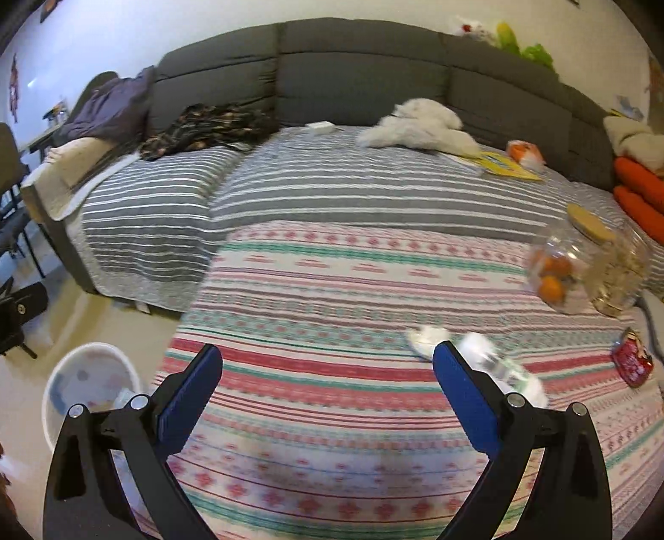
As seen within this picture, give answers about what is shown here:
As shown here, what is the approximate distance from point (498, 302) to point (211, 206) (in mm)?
473

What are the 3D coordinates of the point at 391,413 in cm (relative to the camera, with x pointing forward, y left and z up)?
(19.7, -5.1, -12.2)

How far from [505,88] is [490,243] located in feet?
2.52

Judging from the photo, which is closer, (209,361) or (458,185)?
(209,361)

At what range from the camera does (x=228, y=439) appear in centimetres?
17.3

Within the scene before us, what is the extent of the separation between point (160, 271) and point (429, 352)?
54.6cm

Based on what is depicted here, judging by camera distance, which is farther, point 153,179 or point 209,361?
point 153,179

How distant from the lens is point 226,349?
0.786ft

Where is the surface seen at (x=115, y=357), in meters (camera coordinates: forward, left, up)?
(0.237, 0.275, -0.111)

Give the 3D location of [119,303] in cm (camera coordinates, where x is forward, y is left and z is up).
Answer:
(67.2, 72.1, -11.0)

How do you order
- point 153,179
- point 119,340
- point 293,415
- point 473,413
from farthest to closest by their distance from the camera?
1. point 119,340
2. point 153,179
3. point 293,415
4. point 473,413

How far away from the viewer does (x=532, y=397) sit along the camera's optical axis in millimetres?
166

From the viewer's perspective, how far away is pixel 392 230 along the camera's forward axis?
373mm

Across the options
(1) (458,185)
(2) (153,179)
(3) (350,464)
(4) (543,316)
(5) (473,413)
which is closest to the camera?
(5) (473,413)

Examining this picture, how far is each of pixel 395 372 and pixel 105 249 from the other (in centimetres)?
69.1

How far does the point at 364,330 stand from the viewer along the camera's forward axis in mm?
262

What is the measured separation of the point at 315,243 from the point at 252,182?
18.0 cm

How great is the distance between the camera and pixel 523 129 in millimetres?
655

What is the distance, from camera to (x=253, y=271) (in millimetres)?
321

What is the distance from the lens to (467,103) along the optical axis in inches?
26.44

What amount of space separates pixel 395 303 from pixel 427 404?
4.74 inches

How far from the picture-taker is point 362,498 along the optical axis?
141 mm

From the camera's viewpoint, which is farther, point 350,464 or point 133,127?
point 133,127
